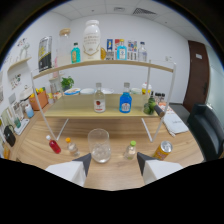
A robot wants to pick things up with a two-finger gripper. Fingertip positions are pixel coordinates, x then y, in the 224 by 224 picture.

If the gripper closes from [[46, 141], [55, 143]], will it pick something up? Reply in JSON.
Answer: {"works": true}

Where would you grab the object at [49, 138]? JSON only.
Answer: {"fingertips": [[50, 146], [51, 137]]}

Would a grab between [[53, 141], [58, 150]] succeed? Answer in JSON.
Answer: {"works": false, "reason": "blocked"}

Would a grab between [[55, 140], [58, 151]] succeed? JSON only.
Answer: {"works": false, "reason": "blocked"}

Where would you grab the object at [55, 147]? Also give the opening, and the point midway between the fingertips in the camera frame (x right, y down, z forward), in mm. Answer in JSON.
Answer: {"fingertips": [[48, 148], [61, 145]], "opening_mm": 68, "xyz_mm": [-245, 146, 292]}

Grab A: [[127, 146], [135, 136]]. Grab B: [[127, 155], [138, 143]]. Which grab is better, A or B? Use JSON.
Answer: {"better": "B", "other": "blocked"}

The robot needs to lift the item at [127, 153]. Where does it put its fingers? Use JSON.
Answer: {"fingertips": [[122, 143], [140, 152]]}

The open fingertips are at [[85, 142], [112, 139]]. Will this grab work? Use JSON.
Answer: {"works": true}

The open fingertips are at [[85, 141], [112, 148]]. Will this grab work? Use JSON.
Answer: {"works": true}

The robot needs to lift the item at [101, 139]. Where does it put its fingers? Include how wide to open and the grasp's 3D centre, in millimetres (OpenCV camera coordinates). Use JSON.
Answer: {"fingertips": [[85, 144], [112, 139]], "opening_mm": 84, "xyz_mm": [-41, 90, 254]}

